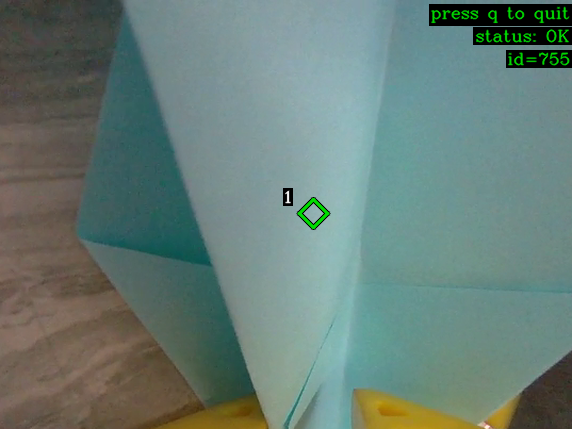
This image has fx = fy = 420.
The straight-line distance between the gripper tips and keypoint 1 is 4.9 centimetres.
